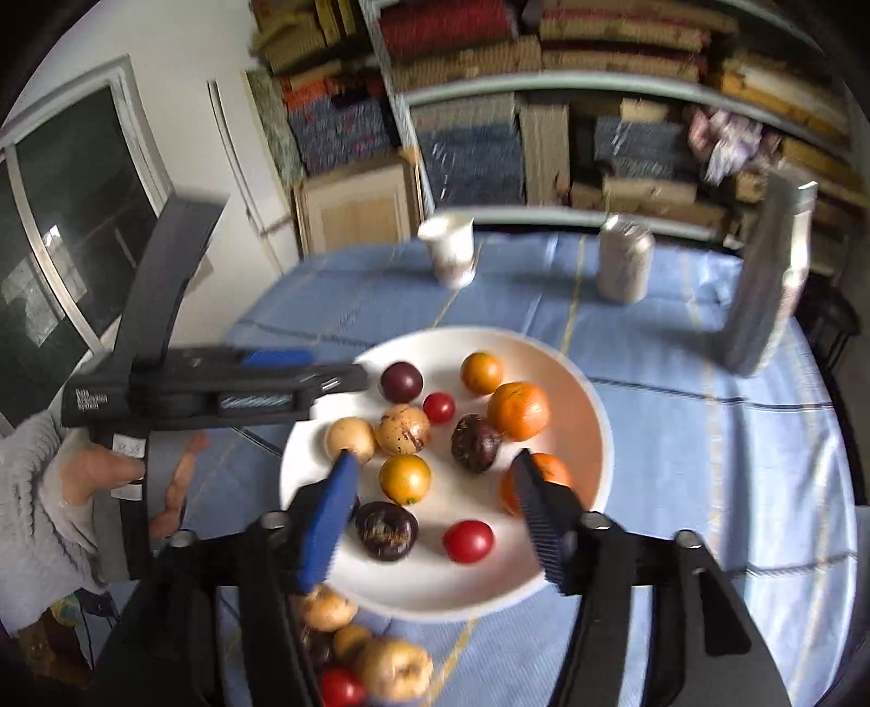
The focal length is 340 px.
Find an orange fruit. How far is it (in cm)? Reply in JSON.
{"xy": [517, 411], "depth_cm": 23.3}
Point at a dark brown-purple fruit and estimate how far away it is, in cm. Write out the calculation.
Pixel: (476, 442)
Endpoints: (466, 469), (483, 419)
Apparent size = √((483 - 466)² + (469 - 419)²) = 53 px
Actual size ≈ 3.8 cm
Distance = focal length × actual size / apparent size = 340 × 3.8 / 53 = 24.4 cm
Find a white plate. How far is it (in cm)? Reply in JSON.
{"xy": [424, 588], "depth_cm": 18.4}
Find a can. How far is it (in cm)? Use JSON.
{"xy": [626, 246], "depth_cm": 30.1}
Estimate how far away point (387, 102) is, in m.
1.02
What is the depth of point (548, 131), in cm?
90.0
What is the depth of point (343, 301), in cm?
49.2
